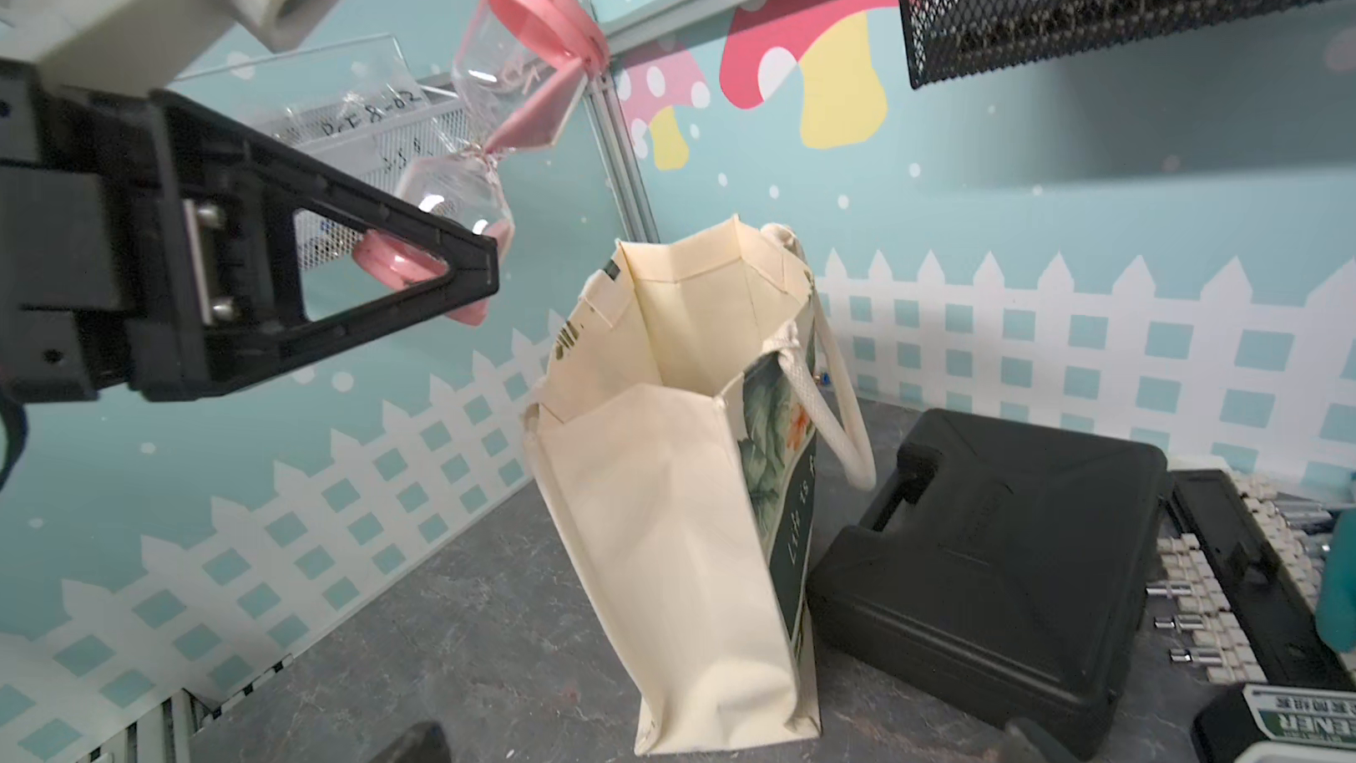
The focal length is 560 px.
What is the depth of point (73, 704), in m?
0.533
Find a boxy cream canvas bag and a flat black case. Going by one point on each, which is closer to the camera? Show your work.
Boxy cream canvas bag: pixel (675, 526), depth ~ 32.0 cm
Flat black case: pixel (996, 559), depth ~ 38.0 cm
Comparison: 32.0 < 38.0
Closer: boxy cream canvas bag
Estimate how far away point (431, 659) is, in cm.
53.3
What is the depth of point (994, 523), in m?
0.404
